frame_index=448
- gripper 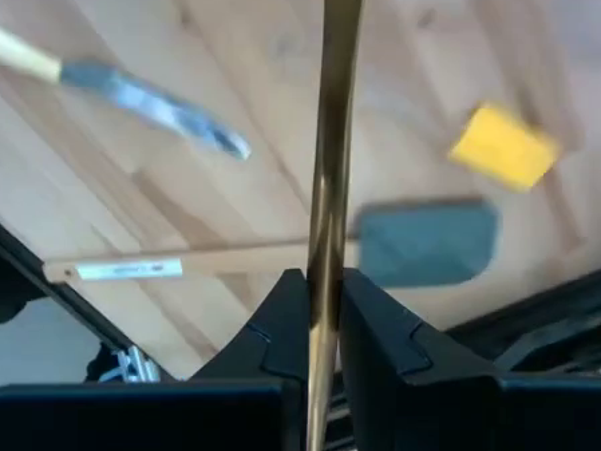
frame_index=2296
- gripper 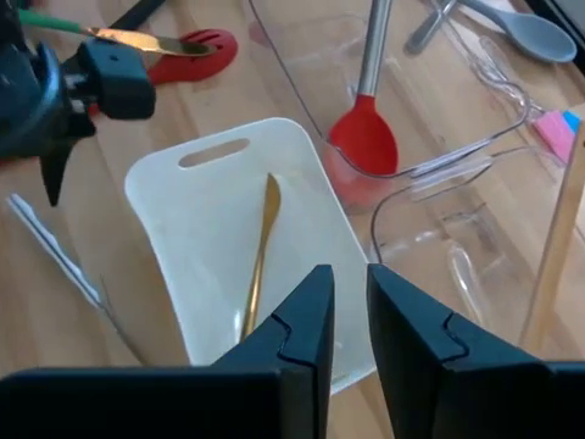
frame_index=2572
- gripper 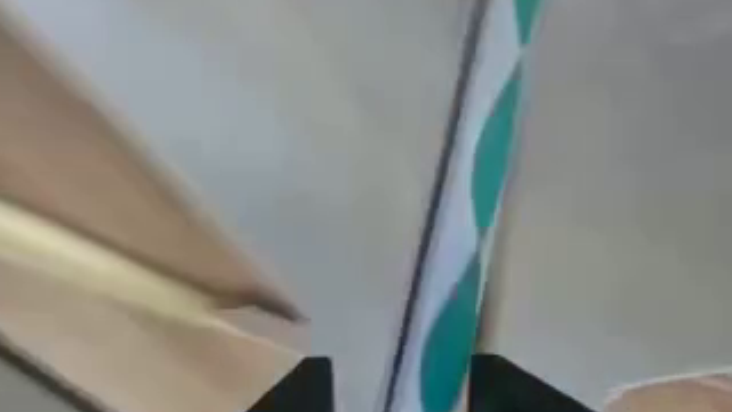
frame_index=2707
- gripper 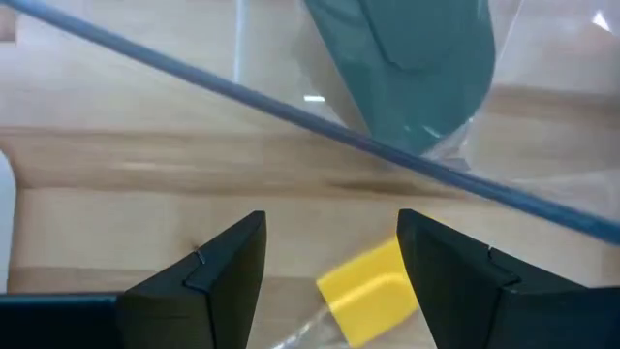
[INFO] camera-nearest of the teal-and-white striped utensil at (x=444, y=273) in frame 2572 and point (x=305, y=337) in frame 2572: teal-and-white striped utensil at (x=444, y=273) in frame 2572
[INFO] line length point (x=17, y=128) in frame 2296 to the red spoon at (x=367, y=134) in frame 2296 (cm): 27.4
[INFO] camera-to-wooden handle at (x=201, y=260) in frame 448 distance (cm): 29.3
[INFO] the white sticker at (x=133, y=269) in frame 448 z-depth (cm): 29.6
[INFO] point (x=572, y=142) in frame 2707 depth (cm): 14.0
